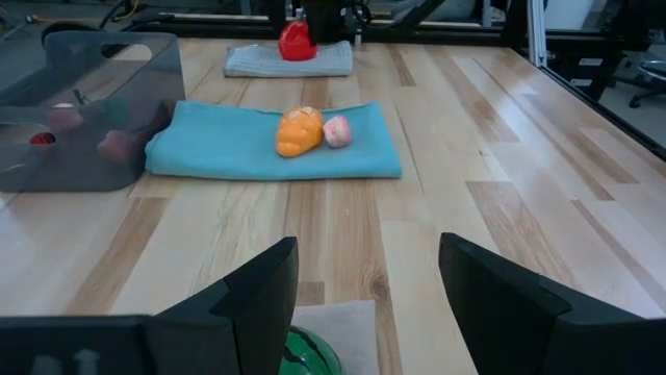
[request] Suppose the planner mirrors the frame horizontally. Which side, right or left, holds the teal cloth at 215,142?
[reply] right
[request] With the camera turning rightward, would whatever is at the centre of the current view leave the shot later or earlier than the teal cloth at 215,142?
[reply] later
